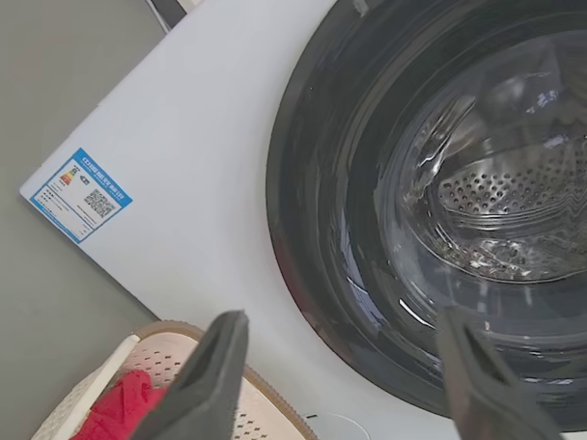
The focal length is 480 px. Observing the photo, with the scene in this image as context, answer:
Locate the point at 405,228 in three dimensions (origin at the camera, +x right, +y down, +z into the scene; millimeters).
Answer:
(104, 7, 433)

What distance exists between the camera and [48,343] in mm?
497

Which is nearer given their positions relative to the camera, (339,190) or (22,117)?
(339,190)

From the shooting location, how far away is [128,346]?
0.406 meters

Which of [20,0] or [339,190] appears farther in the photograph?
[20,0]

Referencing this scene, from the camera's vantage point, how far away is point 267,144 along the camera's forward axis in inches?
16.48

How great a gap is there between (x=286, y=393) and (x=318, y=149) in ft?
1.144

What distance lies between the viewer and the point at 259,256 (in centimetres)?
48.9

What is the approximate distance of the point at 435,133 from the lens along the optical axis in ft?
1.289

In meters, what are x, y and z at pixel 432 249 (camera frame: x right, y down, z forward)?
(0.132, 0.027, 0.445)

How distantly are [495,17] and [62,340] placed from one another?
1.631 feet

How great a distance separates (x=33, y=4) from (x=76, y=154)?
14.05 inches

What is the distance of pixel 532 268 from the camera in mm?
442

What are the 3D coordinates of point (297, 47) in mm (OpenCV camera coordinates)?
(4, -130, 368)

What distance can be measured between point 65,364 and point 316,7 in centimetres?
41.6

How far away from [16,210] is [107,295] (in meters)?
0.130

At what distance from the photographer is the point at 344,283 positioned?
443mm

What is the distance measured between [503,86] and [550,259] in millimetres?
180

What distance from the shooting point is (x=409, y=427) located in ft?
1.909

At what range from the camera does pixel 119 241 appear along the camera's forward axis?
1.741 ft
